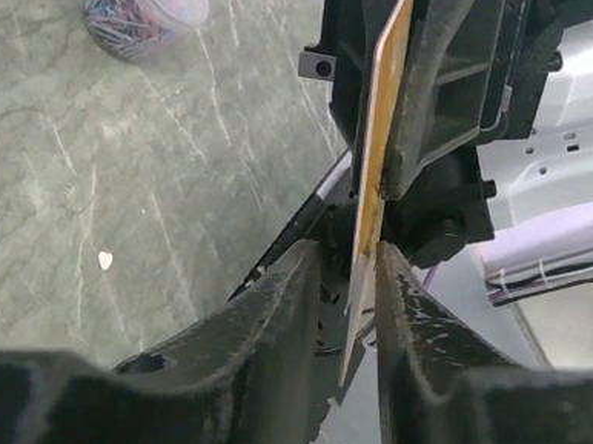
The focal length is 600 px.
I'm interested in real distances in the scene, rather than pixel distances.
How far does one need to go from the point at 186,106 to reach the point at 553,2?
10.33 inches

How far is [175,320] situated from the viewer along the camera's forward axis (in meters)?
0.369

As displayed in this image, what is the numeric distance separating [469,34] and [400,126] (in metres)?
0.059

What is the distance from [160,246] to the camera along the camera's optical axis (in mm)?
378

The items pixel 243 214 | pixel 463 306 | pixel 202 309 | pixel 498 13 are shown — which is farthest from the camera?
pixel 463 306

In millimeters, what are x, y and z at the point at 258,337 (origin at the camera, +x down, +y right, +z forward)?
(16, -5, 87)

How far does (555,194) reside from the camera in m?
0.401

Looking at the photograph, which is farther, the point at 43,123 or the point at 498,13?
the point at 43,123

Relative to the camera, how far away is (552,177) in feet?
1.284

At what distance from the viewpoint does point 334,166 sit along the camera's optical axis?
1.876 feet

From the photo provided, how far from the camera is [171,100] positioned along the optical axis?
0.427 m

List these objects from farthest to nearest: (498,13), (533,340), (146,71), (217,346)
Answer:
1. (533,340)
2. (146,71)
3. (498,13)
4. (217,346)

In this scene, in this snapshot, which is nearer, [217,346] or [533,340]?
[217,346]

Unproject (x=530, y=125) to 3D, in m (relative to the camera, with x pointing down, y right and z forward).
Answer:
(-0.056, 0.136, 0.333)

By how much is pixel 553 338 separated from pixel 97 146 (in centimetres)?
86.9

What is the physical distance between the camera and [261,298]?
0.356 ft

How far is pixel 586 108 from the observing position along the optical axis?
0.326 metres

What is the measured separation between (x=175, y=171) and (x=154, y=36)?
0.087 meters

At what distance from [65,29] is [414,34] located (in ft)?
0.928

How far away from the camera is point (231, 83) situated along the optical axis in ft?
1.602

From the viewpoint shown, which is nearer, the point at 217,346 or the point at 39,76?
the point at 217,346

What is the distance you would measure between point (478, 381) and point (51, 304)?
30.9 cm

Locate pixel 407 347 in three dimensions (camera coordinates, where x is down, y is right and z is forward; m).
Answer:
(0.017, 0.015, 0.082)
